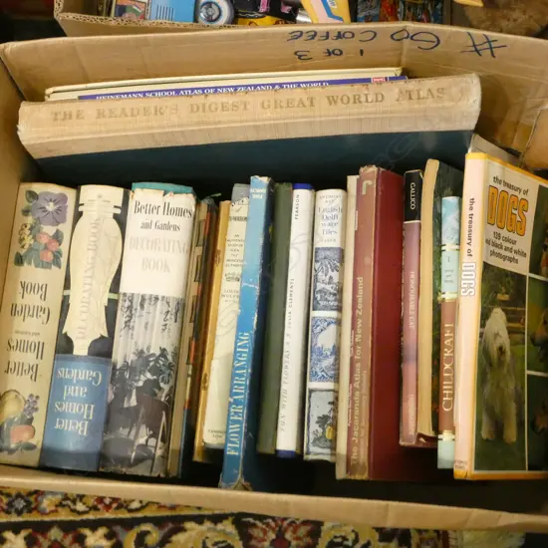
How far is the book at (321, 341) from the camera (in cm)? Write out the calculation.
Edges: (331, 189), (318, 460)
True size ≈ 26.3 cm
Apparent size = √((331 − 318)² + (460 − 189)²) = 271 px
Focal length ≈ 1230 px
Depth = focal length × true size / apparent size = 1230 × 26.3 / 271 = 119.4 cm
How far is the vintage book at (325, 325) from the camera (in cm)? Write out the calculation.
Edges: (330, 189), (318, 460)
True size ≈ 26.3 cm
Apparent size = √((330 − 318)² + (460 − 189)²) = 271 px
Depth = focal length × true size / apparent size = 1230 × 26.3 / 271 = 119.4 cm
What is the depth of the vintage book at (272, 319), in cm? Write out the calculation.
Edges: (284, 183), (265, 453)
True size ≈ 26.1 cm
Apparent size = √((284 − 265)² + (453 − 183)²) = 271 px
Depth = focal length × true size / apparent size = 1230 × 26.1 / 271 = 118.5 cm
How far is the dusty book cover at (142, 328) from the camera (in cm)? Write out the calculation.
Edges: (164, 184), (132, 475)
True size ≈ 28.2 cm
Apparent size = √((164 − 132)² + (475 − 184)²) = 293 px
Depth = focal length × true size / apparent size = 1230 × 28.2 / 293 = 118.4 cm
